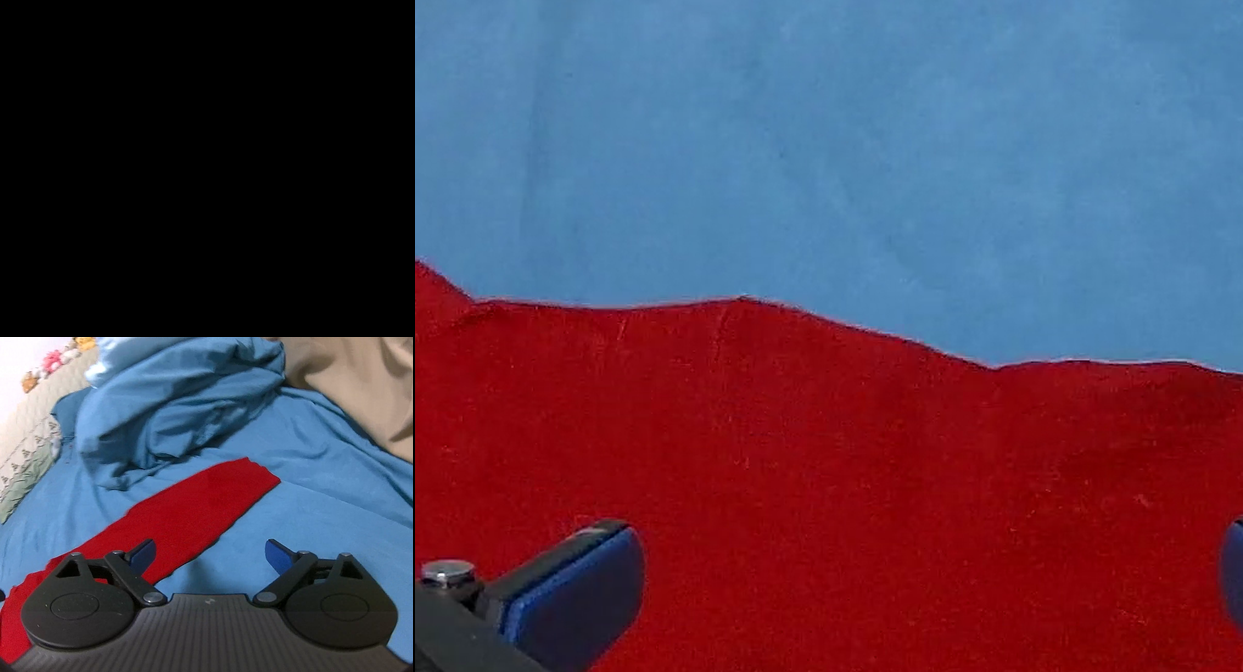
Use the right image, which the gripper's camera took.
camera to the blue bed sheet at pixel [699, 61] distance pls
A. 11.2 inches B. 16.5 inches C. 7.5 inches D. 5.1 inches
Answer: B
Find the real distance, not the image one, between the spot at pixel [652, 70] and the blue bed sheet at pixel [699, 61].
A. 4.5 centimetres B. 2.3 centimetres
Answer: B
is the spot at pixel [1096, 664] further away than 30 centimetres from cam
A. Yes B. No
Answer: B
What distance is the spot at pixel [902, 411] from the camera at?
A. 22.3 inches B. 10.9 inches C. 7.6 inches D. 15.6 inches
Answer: B
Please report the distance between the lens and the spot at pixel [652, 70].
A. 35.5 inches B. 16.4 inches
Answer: B
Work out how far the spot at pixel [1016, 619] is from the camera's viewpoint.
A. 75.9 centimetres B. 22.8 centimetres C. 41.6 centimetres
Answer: B
